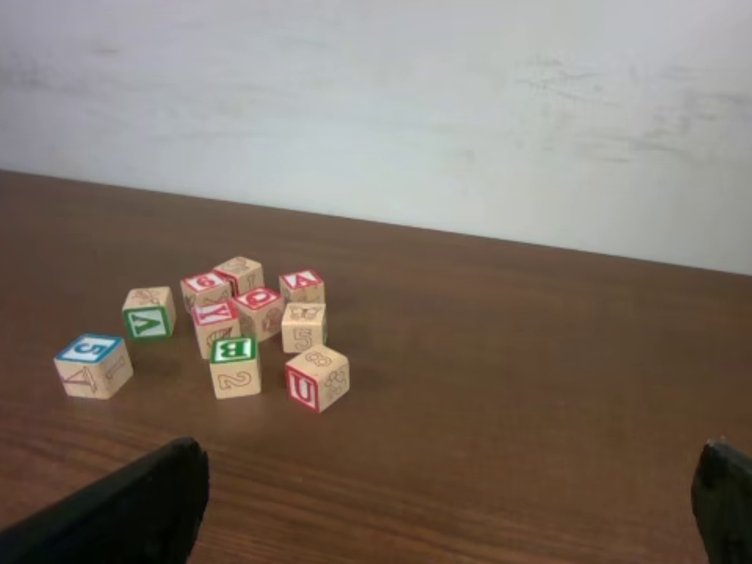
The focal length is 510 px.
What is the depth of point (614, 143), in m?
0.577
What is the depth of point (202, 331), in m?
0.381
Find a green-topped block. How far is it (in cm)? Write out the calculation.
Position in the image: (234, 365)
Edge pixels: (233, 337), (236, 397)
Apparent span = √((236 - 233)² + (397 - 337)²) = 60 px
Actual span ≈ 4.2 cm
Depth = focal length · actual span / apparent span = 510 · 4.2 / 60 = 35.7 cm
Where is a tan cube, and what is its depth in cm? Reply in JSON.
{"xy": [149, 310], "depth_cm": 39.6}
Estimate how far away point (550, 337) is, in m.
0.463
